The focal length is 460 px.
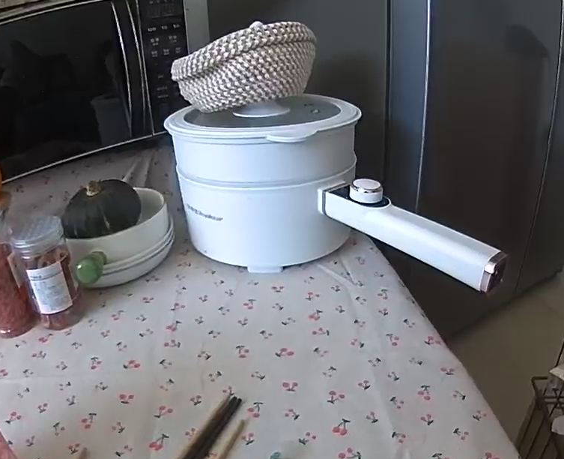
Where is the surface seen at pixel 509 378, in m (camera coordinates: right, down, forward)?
(0.450, 0.263, 0.790)

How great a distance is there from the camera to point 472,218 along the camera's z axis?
0.741 m

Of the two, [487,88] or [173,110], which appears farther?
[173,110]

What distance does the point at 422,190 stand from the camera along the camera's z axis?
25.13 inches

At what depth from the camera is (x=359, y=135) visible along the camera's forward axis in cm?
70.4

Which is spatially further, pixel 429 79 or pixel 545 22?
pixel 545 22

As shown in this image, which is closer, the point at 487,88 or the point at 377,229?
the point at 377,229

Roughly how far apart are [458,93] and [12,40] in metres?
0.622

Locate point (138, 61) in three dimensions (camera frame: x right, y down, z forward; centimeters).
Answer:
(-21.0, -27.0, 66.0)

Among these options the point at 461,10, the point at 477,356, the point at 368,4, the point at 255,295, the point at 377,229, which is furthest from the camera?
the point at 477,356

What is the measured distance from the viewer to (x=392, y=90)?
2.055ft

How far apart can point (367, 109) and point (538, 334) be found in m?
0.645

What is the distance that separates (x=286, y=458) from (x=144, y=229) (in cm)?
32.0

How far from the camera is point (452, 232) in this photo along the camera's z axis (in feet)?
1.395

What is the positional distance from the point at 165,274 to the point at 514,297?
819 mm

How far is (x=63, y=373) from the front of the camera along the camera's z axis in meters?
0.410

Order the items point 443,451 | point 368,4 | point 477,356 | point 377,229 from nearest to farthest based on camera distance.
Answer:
point 443,451 → point 377,229 → point 368,4 → point 477,356

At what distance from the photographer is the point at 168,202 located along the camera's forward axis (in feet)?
2.649

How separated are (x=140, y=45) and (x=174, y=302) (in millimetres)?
408

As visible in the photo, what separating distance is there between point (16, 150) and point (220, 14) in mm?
532

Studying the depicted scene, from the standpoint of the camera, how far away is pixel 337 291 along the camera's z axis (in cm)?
52.4

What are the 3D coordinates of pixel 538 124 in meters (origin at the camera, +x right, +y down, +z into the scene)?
(0.478, -0.230, 0.775)

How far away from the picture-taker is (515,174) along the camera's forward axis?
78.1cm
